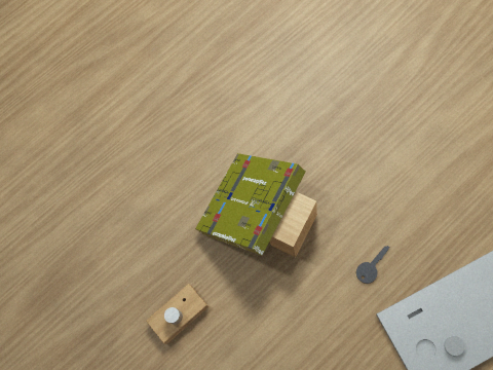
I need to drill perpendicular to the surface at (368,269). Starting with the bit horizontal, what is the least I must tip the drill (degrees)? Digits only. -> 90
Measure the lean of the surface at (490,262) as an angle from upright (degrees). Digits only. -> 90
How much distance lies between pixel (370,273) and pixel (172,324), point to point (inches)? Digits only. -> 9.0
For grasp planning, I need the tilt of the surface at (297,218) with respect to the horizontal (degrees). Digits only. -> 0
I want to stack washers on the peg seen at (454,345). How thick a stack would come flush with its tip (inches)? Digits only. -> 0.3
